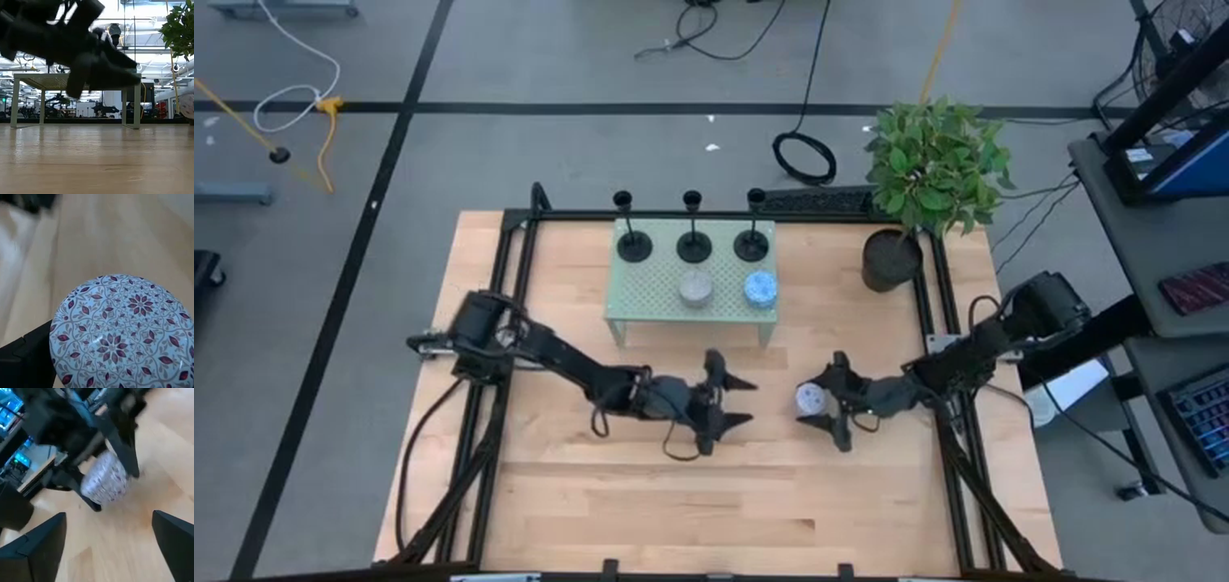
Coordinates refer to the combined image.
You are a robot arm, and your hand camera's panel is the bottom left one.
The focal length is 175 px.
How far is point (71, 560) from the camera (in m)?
0.275
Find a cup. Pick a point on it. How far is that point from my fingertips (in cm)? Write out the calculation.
Where the fingertips would meet: pixel (108, 517), depth ≈ 11.0 cm
Cup: pixel (105, 484), depth ≈ 20.7 cm
Ahead = object depth - fingertip depth = 20.7 - 11.0 = 9.7 cm
Right of the fingertips ≈ 0.6 cm
Down from the fingertips ≈ -2.1 cm
Total distance = sqrt(ahead^2 + right^2 + down^2) = sqrt(9.7^2 + 0.6^2 + (-2.1)^2) = 9.9 cm
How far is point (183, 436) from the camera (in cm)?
27.4
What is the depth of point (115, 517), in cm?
26.7
